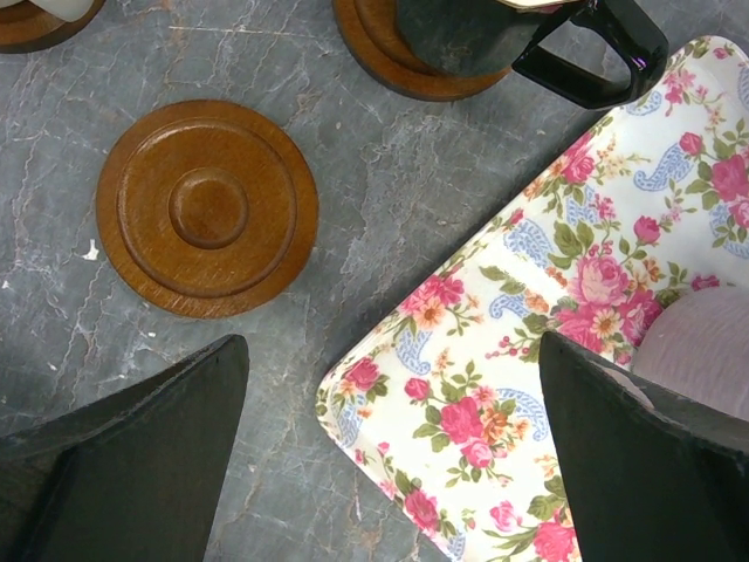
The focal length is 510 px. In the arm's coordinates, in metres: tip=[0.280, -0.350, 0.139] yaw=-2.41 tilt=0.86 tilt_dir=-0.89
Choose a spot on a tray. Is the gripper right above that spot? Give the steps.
Tray: at (597, 268)
Where the gripper would land: (378, 311)
Offset right in the image ≈ 0.121 m
Offset up in the image ≈ 0.022 m
Image right, in the arm's axes = (cos(yaw), sin(yaw)) = (cos(-2.41), sin(-2.41)) = (-0.744, -0.668)
Image up, in the arm's axes = (-sin(yaw), cos(yaw)) = (0.668, -0.744)
Move = offset right · image right + offset up · image up = 0.121 · (-0.744, -0.668) + 0.022 · (0.668, -0.744) = (-0.075, -0.097) m
Goal = tip + move = (0.280, -0.350) + (-0.075, -0.097) = (0.205, -0.447) m
Distance to move = √((-0.075)² + (-0.097)²) = 0.123 m
Lined up (within 0.02 m)? 0.123 ≥ 0.02, so no
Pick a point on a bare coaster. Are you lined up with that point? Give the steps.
Bare coaster: at (207, 208)
Where the gripper would land: (378, 311)
Offset right in the image ≈ -0.087 m
Offset up in the image ≈ 0.054 m
Image right, in the arm's axes = (cos(yaw), sin(yaw)) = (cos(-2.41), sin(-2.41)) = (-0.744, -0.668)
Image up, in the arm's axes = (-sin(yaw), cos(yaw)) = (0.668, -0.744)
Move = offset right · image right + offset up · image up = -0.087 · (-0.744, -0.668) + 0.054 · (0.668, -0.744) = (0.101, 0.018) m
Goal = tip + move = (0.280, -0.350) + (0.101, 0.018) = (0.381, -0.332) m
Distance to move = √(0.101² + 0.018²) = 0.103 m
Lined up (within 0.02 m)? 0.103 ≥ 0.02, so no
